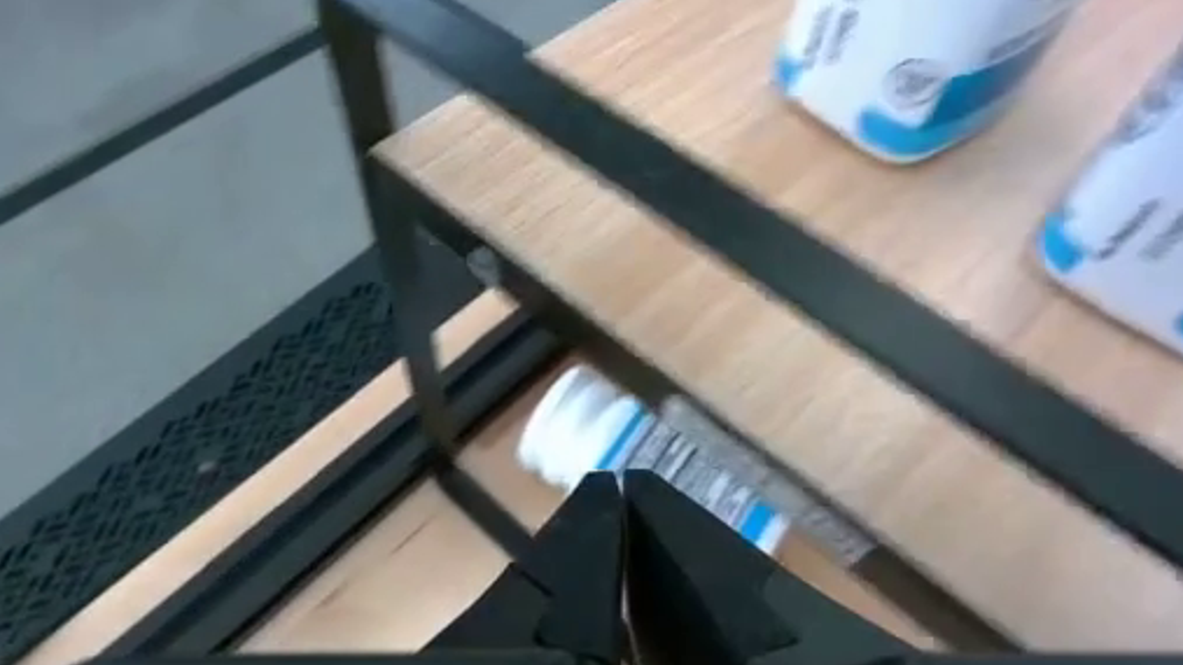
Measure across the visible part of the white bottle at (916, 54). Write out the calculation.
True size ≈ 4.5 cm
Opposite edges: (780, 54), (1039, 54)
Size in pixels = 1039 - 780 = 259 px
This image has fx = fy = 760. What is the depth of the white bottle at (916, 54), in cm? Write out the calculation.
Depth = focal length × true size / size in pixels = 760 × 4.5 / 259 = 13.2 cm
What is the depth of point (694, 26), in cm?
16.0
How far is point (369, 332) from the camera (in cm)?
61.9
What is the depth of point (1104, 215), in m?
0.122
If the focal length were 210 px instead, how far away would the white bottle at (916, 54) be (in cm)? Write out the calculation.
Depth = focal length × true size / size in pixels = 210 × 4.5 / 259 = 3.6 cm
